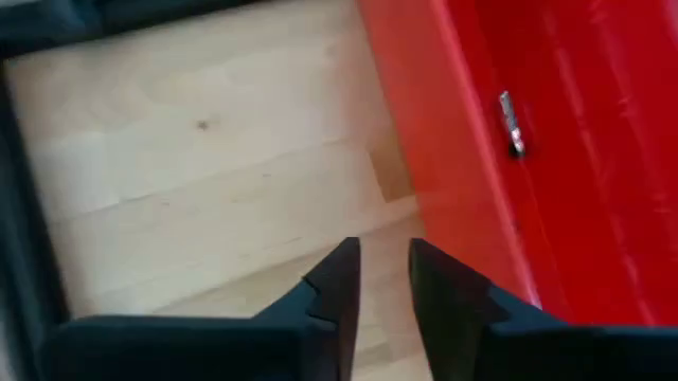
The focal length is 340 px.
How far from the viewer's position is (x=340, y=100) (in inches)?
8.65

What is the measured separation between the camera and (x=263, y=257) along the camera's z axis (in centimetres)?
20.5

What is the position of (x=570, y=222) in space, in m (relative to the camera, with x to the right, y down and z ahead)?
(0.138, 0.017, 0.205)

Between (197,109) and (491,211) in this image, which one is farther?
(197,109)

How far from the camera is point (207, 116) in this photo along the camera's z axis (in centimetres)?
20.9

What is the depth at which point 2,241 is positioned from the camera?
6.98 inches

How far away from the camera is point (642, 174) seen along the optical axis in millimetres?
160

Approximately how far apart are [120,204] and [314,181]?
4.49 inches

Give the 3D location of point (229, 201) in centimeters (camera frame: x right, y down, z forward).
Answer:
(-6.8, 0.4, 20.6)

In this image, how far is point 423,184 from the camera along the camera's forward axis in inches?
7.75

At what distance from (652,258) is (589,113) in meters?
0.08

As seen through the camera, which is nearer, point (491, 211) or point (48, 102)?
point (491, 211)

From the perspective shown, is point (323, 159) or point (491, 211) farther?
point (323, 159)

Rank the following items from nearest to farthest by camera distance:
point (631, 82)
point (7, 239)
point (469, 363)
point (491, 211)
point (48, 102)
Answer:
point (469, 363), point (491, 211), point (631, 82), point (7, 239), point (48, 102)

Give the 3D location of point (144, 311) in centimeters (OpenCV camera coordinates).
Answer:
(-11.3, 6.7, 19.5)

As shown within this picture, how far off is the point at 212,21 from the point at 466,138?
178 mm

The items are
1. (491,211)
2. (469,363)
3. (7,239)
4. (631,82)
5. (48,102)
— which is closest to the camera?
(469,363)

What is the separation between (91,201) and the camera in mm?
197

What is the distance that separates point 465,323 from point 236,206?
168mm

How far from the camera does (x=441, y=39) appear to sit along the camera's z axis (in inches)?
5.02

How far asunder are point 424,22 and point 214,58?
0.14 meters

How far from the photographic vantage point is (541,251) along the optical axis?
0.22 meters

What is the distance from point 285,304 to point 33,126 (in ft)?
0.73
